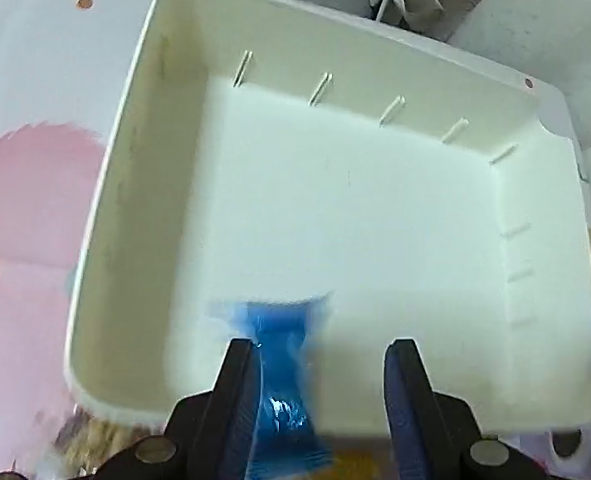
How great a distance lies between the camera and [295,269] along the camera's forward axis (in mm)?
350

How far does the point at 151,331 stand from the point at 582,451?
38.8cm

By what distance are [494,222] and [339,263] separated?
0.525 feet

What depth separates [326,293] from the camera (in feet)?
1.157

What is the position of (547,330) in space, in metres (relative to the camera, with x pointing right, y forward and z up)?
(0.193, 0.358, -0.071)

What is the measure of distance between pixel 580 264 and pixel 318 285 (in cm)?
19.7

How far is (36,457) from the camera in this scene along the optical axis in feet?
0.839

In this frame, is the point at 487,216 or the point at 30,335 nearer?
the point at 30,335

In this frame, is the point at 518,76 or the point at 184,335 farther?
the point at 518,76

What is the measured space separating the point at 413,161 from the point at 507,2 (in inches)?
11.83

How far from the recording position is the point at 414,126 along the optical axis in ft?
1.378

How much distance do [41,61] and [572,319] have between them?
43.8 cm

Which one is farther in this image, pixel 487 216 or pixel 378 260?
pixel 487 216

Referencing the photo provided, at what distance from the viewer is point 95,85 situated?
0.340 meters

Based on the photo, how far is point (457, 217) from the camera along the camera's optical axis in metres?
0.415

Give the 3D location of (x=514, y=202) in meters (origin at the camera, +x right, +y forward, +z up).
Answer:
(0.191, 0.419, 0.032)

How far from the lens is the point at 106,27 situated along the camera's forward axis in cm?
35.8

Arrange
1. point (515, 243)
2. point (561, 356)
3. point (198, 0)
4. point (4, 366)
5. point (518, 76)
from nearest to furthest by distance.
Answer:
1. point (4, 366)
2. point (198, 0)
3. point (561, 356)
4. point (515, 243)
5. point (518, 76)

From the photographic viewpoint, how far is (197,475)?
0.073 meters

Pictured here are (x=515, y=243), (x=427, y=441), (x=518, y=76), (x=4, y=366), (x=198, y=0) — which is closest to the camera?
(x=427, y=441)

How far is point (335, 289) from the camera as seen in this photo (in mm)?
356

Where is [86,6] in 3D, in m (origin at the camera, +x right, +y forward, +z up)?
(-0.169, 0.357, 0.186)

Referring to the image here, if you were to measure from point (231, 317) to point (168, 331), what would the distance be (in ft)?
0.135
